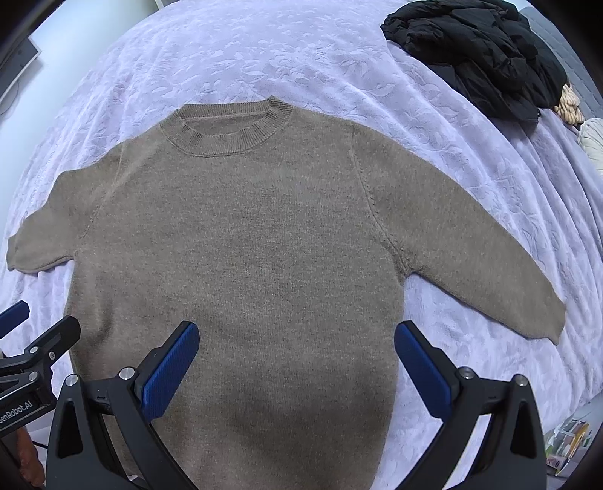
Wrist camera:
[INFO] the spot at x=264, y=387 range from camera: 7.6 inches.
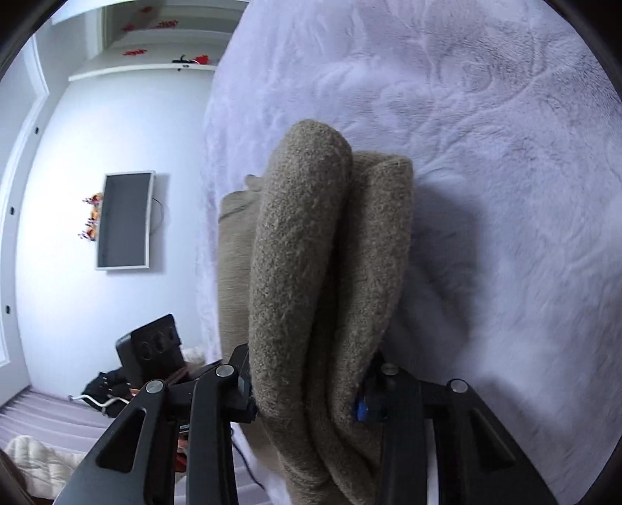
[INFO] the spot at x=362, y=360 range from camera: 3.0 inches.
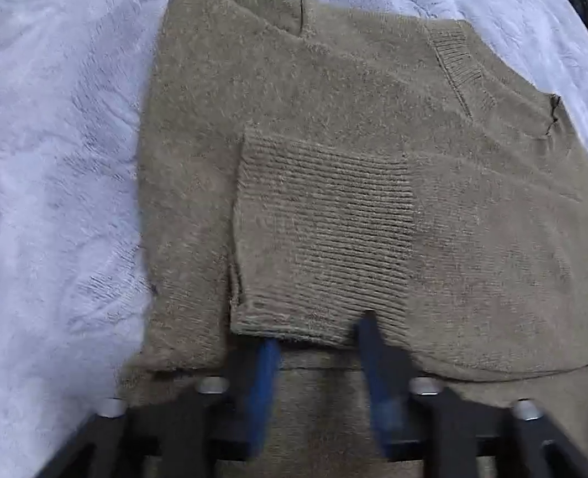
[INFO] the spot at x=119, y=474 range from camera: 2.0 inches.
